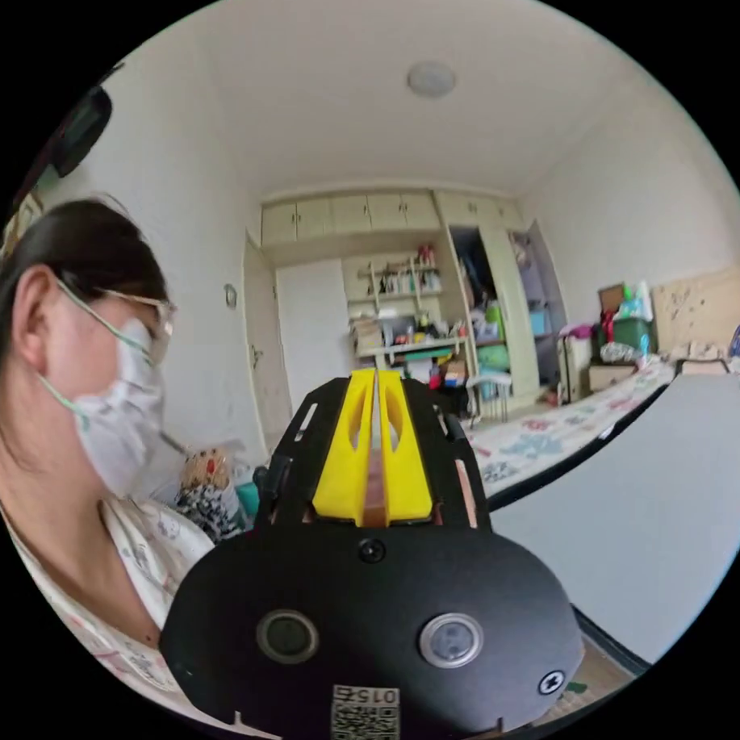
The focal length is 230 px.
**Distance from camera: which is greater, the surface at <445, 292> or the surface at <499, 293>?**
the surface at <445, 292>

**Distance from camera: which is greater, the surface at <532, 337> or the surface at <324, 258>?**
the surface at <324, 258>

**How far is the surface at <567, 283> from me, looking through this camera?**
243 cm

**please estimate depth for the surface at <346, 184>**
271 cm

